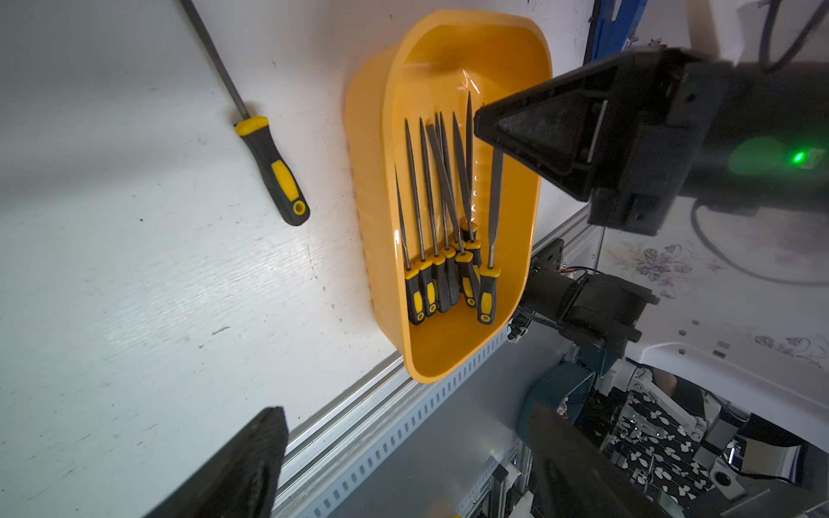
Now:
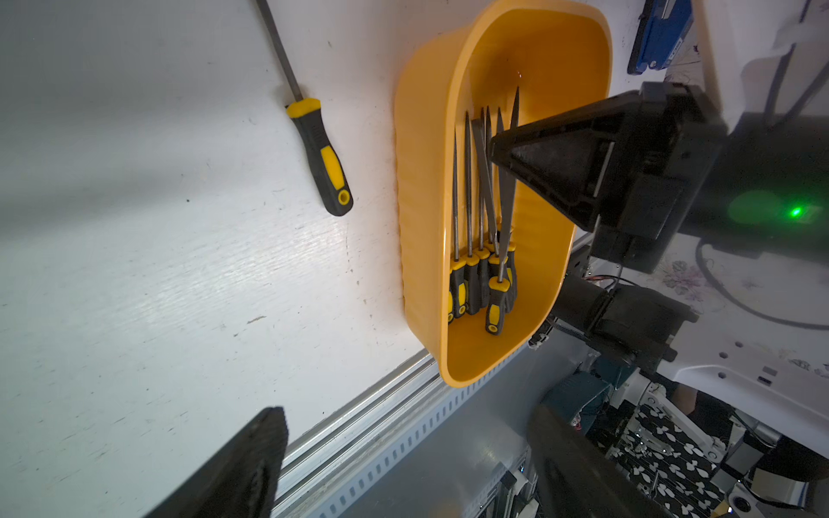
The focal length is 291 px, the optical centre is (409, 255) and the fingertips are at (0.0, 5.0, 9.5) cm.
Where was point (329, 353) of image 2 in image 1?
[300, 359]
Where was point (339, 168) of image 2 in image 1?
[292, 180]
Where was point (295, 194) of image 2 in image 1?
[251, 207]
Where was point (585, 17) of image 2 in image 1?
[519, 27]
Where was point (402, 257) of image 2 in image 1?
[366, 261]
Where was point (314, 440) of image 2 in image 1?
[292, 445]
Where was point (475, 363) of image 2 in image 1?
[444, 358]
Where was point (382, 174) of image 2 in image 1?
[340, 183]
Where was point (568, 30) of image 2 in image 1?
[505, 40]
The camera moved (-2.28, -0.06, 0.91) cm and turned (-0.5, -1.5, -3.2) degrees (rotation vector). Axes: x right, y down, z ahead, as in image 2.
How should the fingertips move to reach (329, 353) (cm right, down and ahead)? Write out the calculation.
In image 1: (300, 359)
Lens distortion: small
With the camera's turn undone = (300, 359) rotated by (0.5, 1.5, 3.2) degrees = (303, 349)
Parallax in x = 303 - 329 = -26 px
Pixels from centre = 303 - 409 = -106 px
Depth = (focal length * move right - pixels from centre * move ahead) / parallax = (291 * (-2.28) - (-106) * 0.91) / (-26) = (-663.48 - (-96.46)) / (-26) = -567.02 / (-26) = 21.8 cm
Right of the camera ≈ -6.0 cm
Down from the camera ≈ 6.9 cm
From the fingertips = (right, down, depth) - fingertips = (-6.0, 6.9, 21.8) - (0.0, 5.0, 9.5) = (-6.0, 1.9, 12.3) cm
Between the fingers? no
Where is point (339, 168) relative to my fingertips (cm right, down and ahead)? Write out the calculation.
In image 1: (292, 180)
Lens distortion: small
With the camera's turn undone = (292, 180) rotated by (0.5, 1.5, 3.2) degrees = (305, 172)
Parallax in x = 305 - 339 = -34 px
Pixels from centre = 305 - 409 = -104 px
Depth = (focal length * move right - pixels from centre * move ahead) / parallax = (291 * (-2.28) - (-104) * 0.91) / (-34) = (-663.48 - (-94.64)) / (-34) = -568.84 / (-34) = 16.7 cm
Right of the camera ≈ -4.0 cm
Down from the camera ≈ -4.7 cm
From the fingertips = (right, down, depth) - fingertips = (-4.0, -4.7, 16.7) - (0.0, 5.0, 9.5) = (-4.0, -9.7, 7.2) cm
Between the fingers? no
